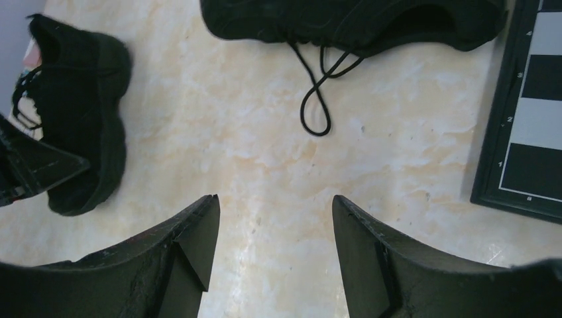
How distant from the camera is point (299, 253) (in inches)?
11.09

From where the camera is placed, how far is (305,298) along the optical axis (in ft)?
0.89

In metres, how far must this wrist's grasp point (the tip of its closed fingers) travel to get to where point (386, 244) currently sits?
0.07

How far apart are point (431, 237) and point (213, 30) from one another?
29.0cm

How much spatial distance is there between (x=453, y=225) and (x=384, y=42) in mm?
171

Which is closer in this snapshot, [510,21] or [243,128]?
[510,21]

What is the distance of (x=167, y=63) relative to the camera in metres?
0.42

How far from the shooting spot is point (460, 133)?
9.65 inches

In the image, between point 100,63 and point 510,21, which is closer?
point 510,21

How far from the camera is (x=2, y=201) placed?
29.3cm

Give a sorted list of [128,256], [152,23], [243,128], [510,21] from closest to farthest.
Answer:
[128,256]
[510,21]
[243,128]
[152,23]

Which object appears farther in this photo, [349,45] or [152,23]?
[152,23]

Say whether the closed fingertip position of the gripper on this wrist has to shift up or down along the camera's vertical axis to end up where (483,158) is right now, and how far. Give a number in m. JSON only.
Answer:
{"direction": "up", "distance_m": 0.022}

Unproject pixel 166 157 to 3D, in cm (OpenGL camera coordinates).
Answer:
(-15.4, 0.5, -38.3)

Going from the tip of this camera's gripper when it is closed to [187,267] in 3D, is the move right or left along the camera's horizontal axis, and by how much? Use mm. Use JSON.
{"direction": "left", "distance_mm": 29}

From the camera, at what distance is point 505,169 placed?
0.688 ft

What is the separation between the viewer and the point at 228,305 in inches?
11.87

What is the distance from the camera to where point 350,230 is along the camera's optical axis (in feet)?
0.36

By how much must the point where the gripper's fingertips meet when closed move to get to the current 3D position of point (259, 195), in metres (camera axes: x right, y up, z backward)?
(-0.020, -0.017, -0.164)

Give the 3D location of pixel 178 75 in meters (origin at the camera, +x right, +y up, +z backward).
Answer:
(-0.146, 0.122, -0.406)

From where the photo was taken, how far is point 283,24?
0.26 meters

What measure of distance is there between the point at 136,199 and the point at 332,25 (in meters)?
0.33

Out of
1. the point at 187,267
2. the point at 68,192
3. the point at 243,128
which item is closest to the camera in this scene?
the point at 187,267

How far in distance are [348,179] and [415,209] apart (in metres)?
0.07

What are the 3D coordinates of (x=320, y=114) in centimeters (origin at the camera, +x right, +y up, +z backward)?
(4.1, 4.9, -30.3)

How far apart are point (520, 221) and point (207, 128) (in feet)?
1.07

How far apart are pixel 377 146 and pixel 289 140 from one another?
0.300 ft
